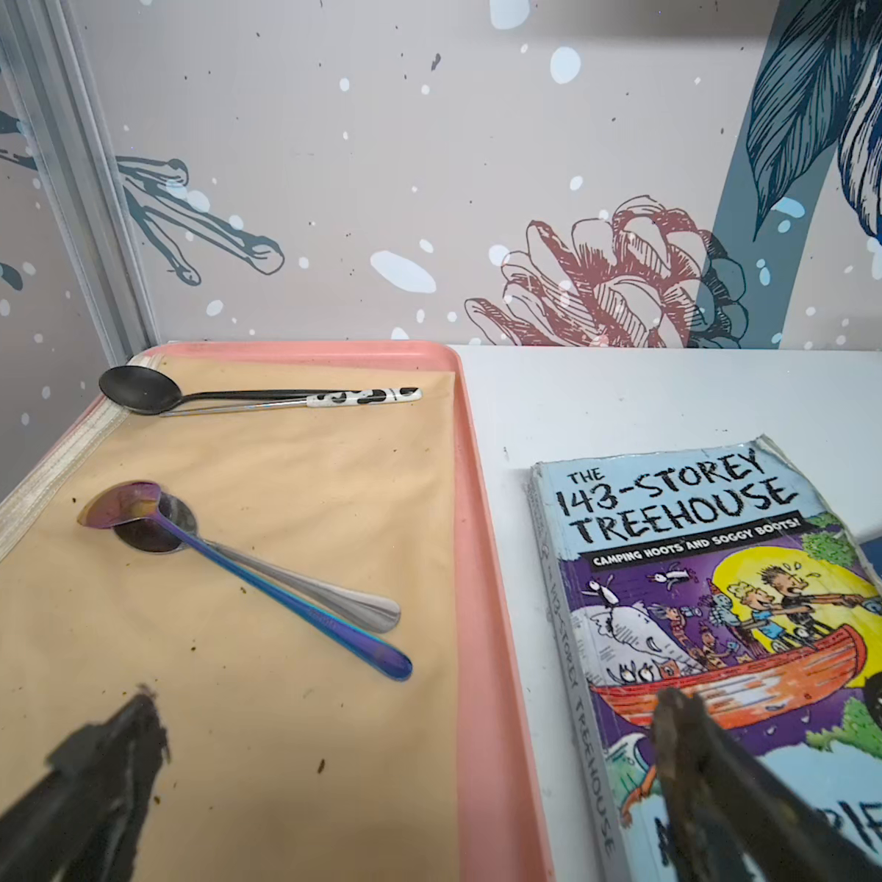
> Find the left/right offset of the cover at (713, 592) relative to the tips of the gripper. (in centimetres) A rough figure will do. Reply in plain English.
It's 14 centimeters to the right.
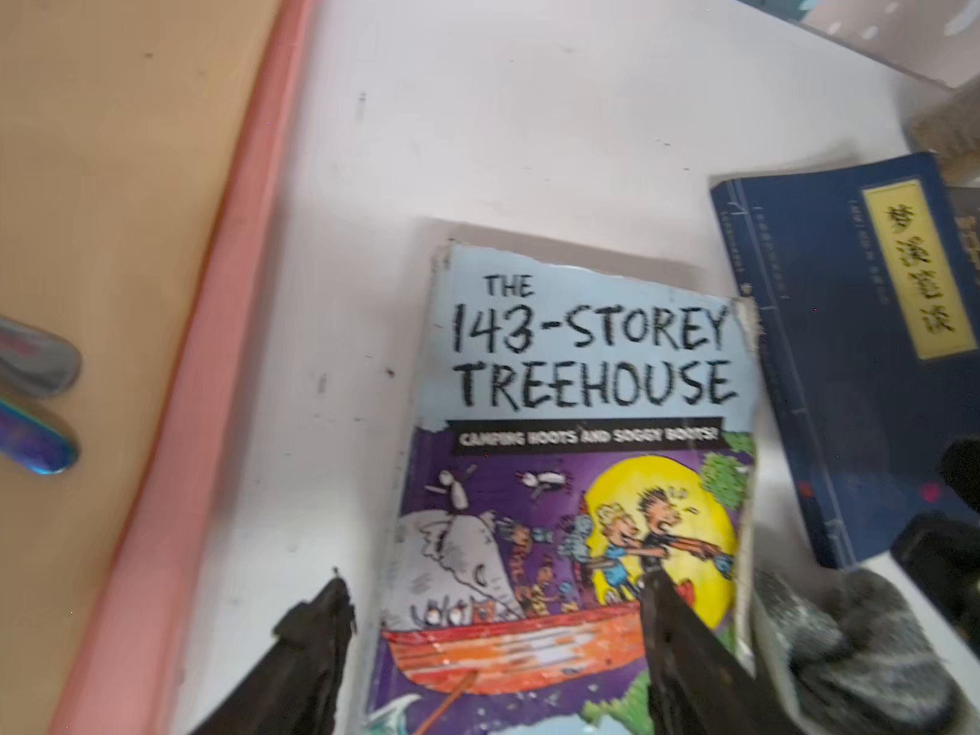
> Find the left/right offset of the cover at (580, 465) relative to the tips of the gripper. (in centimetres) A rough figure will do. Reply in plain English.
It's 3 centimeters to the right.
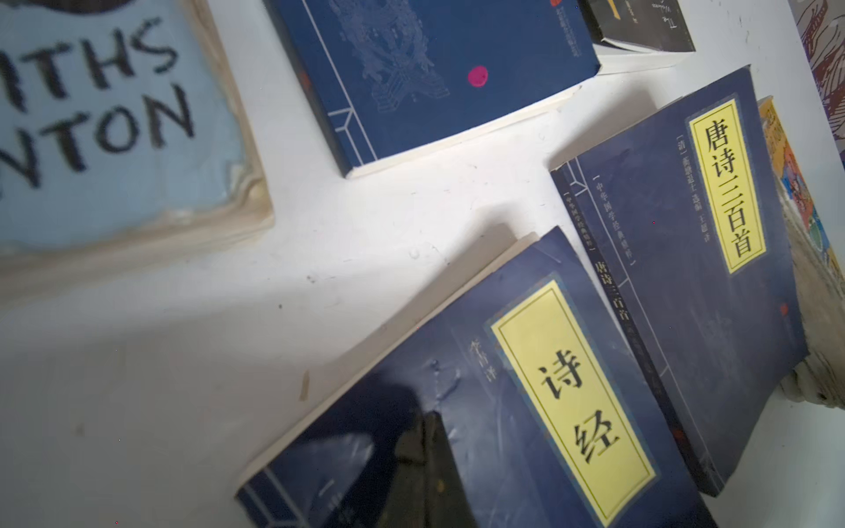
> Find the left/right offset of the dark blue book at (670, 195) relative to the tips of the gripper. (in centimetres) A rough figure will do. Reply in plain English.
It's 14 centimeters to the right.
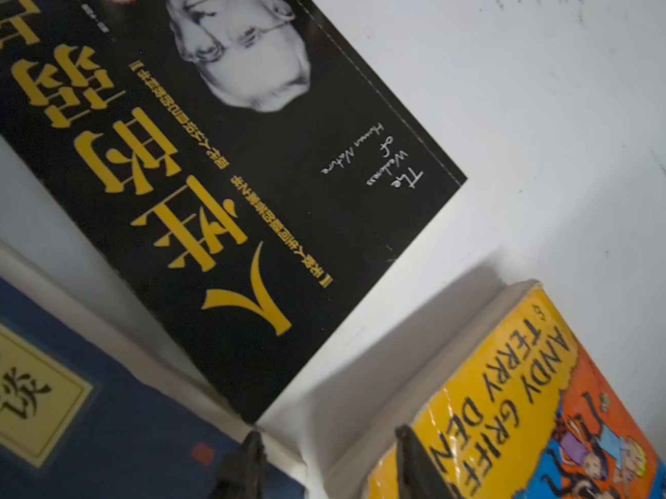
> Find the left/right offset of the cover at (190, 108) relative to the tips of the gripper. (in centimetres) A rough figure will do. Reply in plain English.
It's 6 centimeters to the left.
